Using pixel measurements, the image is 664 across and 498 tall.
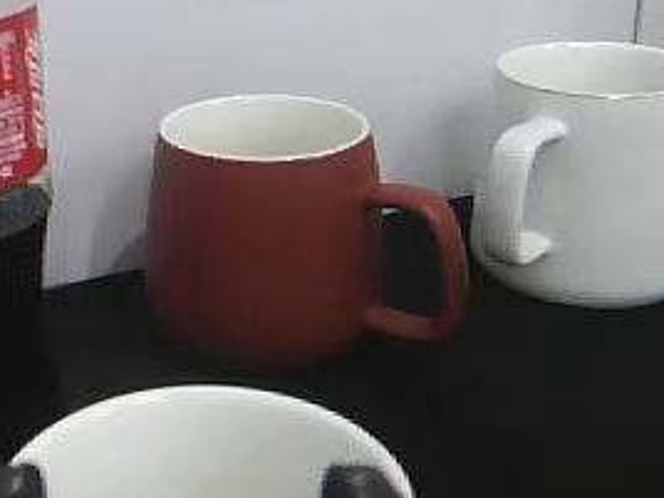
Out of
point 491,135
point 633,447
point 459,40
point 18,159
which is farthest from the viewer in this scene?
point 459,40

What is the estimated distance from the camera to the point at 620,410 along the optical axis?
0.422m

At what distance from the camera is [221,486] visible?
254 millimetres

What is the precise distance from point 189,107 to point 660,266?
0.636 feet

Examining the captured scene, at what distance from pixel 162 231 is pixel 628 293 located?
0.186 m

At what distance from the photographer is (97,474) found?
0.245m

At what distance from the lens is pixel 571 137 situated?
1.595 ft

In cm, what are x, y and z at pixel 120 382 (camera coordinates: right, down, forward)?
(-7.4, 4.7, 42.2)

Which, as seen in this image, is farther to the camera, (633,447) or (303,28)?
(303,28)

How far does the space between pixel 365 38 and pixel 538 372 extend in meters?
0.182

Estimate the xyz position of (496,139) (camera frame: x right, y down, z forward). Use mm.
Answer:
(66, -44, 509)

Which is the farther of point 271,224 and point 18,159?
point 271,224

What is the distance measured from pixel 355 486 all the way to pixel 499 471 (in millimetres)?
273

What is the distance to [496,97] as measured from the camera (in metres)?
0.510

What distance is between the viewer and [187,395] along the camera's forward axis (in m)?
0.261

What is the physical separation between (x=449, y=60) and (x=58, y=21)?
0.653ft

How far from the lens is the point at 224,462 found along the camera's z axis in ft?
0.838

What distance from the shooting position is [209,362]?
0.436 metres

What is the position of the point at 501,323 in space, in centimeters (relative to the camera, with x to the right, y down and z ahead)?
(6.4, 2.8, 48.1)

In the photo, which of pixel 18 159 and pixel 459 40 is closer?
pixel 18 159

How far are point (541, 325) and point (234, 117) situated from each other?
0.465ft

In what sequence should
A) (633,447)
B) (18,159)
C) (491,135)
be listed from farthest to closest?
(491,135)
(633,447)
(18,159)

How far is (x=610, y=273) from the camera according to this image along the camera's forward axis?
0.497 meters
